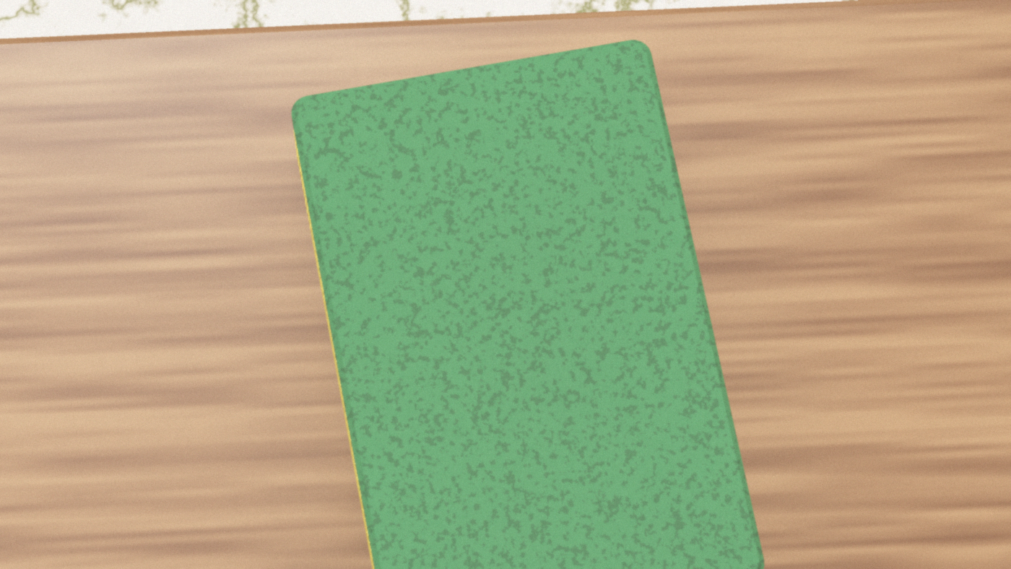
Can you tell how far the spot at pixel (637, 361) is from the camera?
Roughly 49.8 cm.
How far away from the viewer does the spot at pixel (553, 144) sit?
Roughly 51.0 cm.
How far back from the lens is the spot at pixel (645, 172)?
Roughly 50.8 cm.
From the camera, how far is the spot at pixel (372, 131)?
Roughly 51.0 cm.
